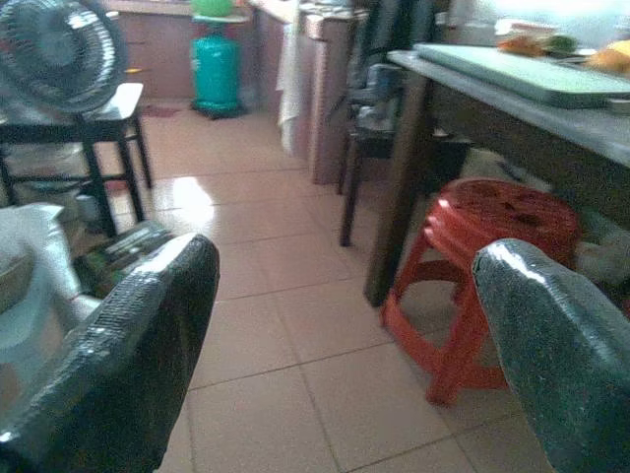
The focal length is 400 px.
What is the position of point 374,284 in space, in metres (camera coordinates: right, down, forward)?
(0.168, 0.158, 1.155)

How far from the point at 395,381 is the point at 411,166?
524 mm

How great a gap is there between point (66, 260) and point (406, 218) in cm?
75.9

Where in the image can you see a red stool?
(491,236)

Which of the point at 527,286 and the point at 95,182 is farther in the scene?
the point at 95,182

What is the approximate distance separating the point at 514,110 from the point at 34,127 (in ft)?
3.788

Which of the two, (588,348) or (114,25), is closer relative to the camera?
(588,348)

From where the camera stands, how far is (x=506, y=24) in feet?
2.959

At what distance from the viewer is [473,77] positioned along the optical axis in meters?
0.742

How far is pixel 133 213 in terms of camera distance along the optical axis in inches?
52.04

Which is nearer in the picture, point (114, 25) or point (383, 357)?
point (114, 25)

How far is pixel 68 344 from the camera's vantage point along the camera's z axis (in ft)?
0.198

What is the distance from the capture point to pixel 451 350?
0.855 meters

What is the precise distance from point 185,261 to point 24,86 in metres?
0.925

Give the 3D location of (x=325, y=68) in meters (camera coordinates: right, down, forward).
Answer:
(0.035, -0.614, 1.531)

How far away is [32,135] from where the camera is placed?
3.559 feet

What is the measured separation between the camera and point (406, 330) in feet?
3.168

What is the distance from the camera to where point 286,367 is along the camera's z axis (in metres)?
0.988
